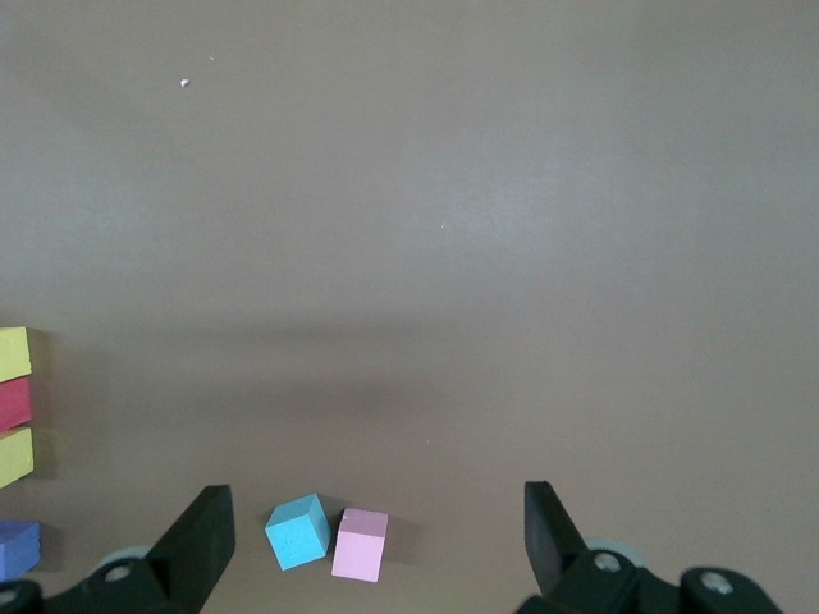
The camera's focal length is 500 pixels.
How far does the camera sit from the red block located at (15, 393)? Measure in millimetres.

638 millimetres

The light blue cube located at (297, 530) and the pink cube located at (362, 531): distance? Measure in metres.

0.081 metres

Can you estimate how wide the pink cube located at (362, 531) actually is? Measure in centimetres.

5.9 centimetres

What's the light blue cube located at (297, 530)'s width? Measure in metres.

0.074 metres

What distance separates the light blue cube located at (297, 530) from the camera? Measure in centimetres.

61.2 centimetres

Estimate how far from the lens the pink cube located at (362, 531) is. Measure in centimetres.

62.1 centimetres

